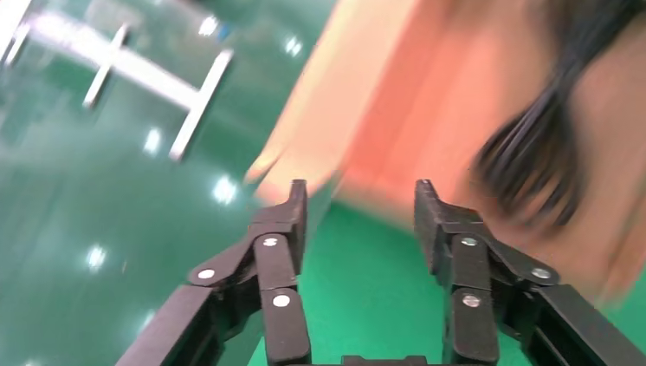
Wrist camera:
the spot at <36, 88> range from camera:
143 centimeters
the spot at <210, 151> depth:
133 centimeters
camera range to the spot at <552, 17>:
26 centimeters
the spot at <36, 88> → the spot at <4, 173> length:
33 centimeters
